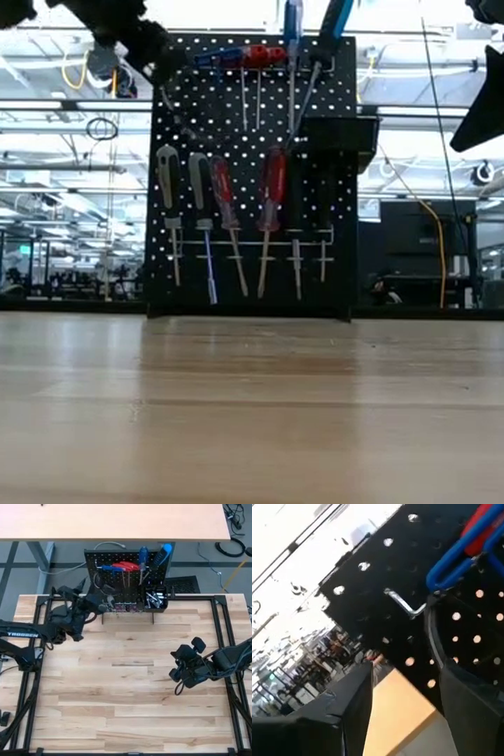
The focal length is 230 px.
**Question:** Is the hook at (401, 602) positioned less than 12 centimetres from the arm's fingertips?
**Answer:** yes

